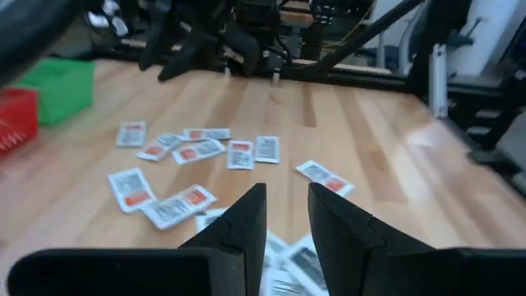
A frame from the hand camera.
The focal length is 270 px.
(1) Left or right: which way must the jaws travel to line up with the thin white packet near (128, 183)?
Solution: left
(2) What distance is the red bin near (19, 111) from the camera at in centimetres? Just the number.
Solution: 29.3
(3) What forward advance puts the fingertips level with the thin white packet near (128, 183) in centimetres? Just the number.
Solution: 15.0
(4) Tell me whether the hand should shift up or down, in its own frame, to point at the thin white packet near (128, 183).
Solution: down
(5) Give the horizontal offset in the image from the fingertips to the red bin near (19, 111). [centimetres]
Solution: 28.4 to the left
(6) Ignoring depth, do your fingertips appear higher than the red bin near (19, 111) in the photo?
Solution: no
